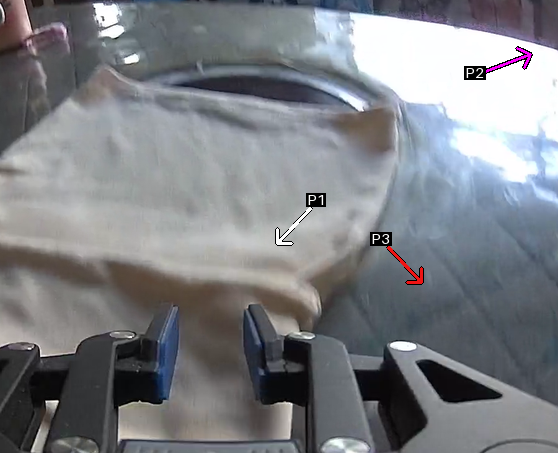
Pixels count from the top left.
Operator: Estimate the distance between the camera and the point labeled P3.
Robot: I'd say 23.3 centimetres.
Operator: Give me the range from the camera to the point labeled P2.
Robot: About 48.4 centimetres from the camera.
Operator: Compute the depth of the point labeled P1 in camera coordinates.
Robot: I'd estimate 25.2 centimetres.
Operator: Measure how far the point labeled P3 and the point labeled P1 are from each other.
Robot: Looks like 8.1 centimetres.
